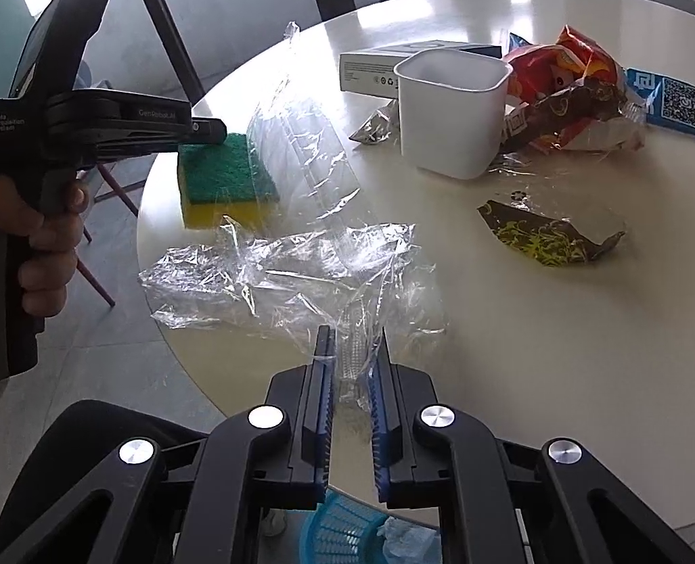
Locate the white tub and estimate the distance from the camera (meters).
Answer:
452,114, 0.208 m
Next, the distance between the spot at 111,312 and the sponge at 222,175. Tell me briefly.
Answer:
My estimate is 1.461 m.
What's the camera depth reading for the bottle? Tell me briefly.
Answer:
This image doesn't seem to have a bottle in it.
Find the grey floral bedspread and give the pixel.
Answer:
I don't see a grey floral bedspread.
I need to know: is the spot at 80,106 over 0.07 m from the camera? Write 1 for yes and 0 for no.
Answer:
1
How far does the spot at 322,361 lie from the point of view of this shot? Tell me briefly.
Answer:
Estimated at 0.106 m.
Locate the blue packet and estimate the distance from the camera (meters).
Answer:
682,107, 0.220 m
